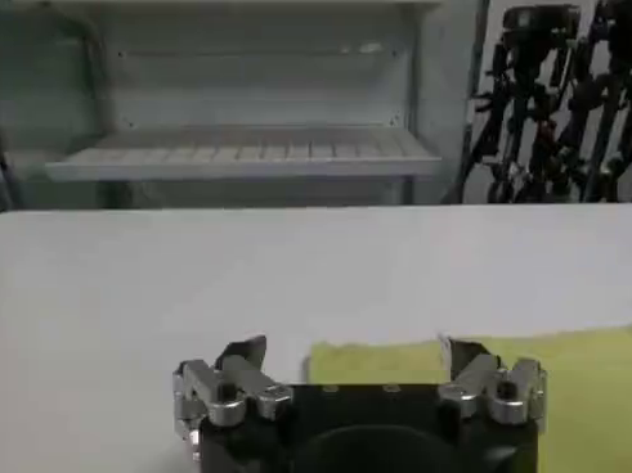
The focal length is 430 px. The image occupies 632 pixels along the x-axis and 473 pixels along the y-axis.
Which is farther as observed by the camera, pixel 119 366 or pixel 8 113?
pixel 8 113

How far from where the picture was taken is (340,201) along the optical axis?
53.06 inches

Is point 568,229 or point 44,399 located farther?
point 568,229

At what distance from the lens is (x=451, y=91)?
0.914 meters

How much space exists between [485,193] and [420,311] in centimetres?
110.4

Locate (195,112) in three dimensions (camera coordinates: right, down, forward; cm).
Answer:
(-35.8, -36.8, 127.3)

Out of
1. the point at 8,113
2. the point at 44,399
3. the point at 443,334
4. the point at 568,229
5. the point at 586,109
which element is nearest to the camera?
the point at 44,399

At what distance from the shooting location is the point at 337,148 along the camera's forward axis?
3.507 feet

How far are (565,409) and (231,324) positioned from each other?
0.234 metres

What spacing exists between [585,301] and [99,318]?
1.314 ft

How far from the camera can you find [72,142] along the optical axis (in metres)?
1.102

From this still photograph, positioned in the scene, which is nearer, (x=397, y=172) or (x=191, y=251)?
(x=191, y=251)

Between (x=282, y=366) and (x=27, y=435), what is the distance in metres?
0.149

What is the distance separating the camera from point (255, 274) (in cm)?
40.1

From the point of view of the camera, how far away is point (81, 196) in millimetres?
1142

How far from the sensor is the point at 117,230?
1.605 feet

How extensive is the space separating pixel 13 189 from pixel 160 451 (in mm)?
875

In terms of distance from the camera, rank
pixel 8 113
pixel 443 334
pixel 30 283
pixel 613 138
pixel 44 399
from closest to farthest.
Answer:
pixel 44 399
pixel 443 334
pixel 30 283
pixel 8 113
pixel 613 138

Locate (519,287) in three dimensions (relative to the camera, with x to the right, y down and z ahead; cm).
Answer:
(18.2, 4.6, 37.4)

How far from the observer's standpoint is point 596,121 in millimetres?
1125

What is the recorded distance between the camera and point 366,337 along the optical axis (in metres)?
0.314

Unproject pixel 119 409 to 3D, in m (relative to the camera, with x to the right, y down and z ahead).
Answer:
(-0.118, 0.104, 0.256)

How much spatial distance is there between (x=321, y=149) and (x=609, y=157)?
2.947 ft
